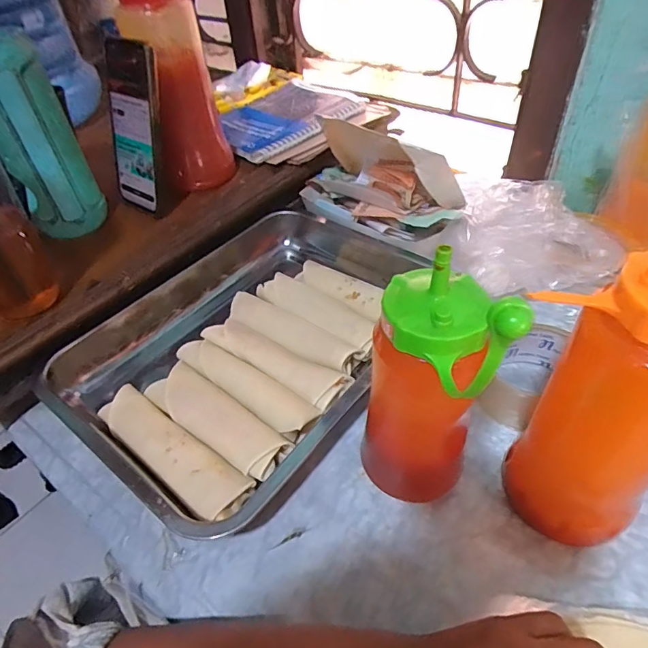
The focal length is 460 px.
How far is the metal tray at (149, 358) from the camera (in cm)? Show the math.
Opposite edges: (161, 520), (423, 258)
Physical size across the view ≈ 37.9 cm
Apparent size = √((423 − 161)² + (520 − 258)²) = 371 px
Distance = focal length × physical size / apparent size = 460 × 37.9 / 371 = 47.0 cm
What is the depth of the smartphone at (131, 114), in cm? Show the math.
Opposite edges: (126, 39), (139, 207)
Physical size across the view ≈ 17.1 cm
Apparent size = √((139 − 126)² + (207 − 39)²) = 169 px
Distance = focal length × physical size / apparent size = 460 × 17.1 / 169 = 46.5 cm
